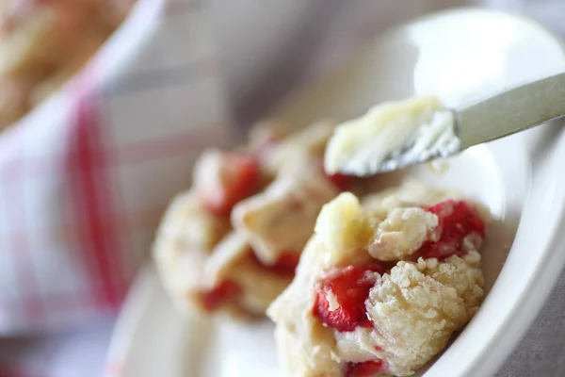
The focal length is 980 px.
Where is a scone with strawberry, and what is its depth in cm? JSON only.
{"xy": [244, 221], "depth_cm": 30.0}
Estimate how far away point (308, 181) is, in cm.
30.4
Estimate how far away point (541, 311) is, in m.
0.21
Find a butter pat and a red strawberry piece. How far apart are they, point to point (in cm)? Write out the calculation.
Butter pat: pixel (391, 136), depth ≈ 25.6 cm
Red strawberry piece: pixel (346, 297), depth ≈ 23.3 cm
Offset across the image ≈ 4.1 cm
Depth offset = 25.6 - 23.3 = 2.3 cm
Straight-line distance = sqrt(offset across the image^2 + depth offset^2) = sqrt(4.1^2 + 2.3^2) = 4.7 cm
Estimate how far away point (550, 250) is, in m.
0.21
